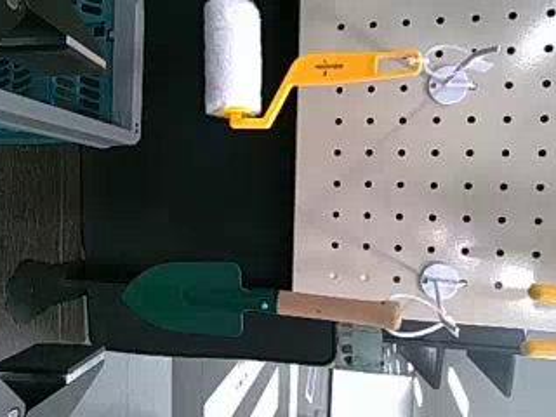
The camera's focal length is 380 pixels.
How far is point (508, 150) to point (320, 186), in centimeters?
about 16.5 centimeters
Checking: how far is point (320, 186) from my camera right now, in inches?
about 14.0 inches
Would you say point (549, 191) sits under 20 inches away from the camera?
yes
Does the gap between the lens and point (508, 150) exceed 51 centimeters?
no
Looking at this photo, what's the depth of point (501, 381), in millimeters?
about 2053 millimeters
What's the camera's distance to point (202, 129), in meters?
about 0.405 meters
